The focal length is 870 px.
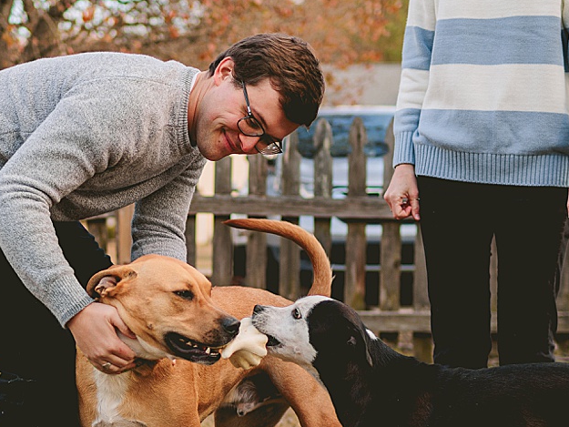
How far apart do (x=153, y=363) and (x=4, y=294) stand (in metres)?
0.57

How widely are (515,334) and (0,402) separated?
1850 mm

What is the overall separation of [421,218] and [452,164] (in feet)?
0.87

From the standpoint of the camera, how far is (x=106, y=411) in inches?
110

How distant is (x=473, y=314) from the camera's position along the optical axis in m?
3.28

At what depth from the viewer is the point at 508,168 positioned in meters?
3.09

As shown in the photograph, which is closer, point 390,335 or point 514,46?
point 514,46

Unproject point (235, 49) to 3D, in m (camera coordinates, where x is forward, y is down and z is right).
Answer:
(2.69, -0.50, -0.15)

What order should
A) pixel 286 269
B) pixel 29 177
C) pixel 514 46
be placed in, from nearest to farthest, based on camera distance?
pixel 29 177 → pixel 514 46 → pixel 286 269

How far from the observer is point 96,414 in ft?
9.25

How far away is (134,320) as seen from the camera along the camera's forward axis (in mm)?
2579

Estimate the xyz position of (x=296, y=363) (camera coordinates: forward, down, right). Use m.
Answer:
(2.97, 0.51, 0.04)

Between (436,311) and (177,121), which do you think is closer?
(177,121)

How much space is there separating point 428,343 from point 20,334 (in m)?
4.57

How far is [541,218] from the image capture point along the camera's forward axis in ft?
10.3

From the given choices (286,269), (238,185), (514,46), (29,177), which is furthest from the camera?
(238,185)

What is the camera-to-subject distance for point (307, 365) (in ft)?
9.11

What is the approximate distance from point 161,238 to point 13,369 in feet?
2.29

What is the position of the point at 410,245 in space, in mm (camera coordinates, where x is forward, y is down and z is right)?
(7394, 271, 1044)

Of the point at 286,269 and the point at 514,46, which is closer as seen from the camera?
the point at 514,46

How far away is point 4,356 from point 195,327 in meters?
0.76

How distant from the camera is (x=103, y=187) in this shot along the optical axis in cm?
284

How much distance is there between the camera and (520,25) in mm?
3074
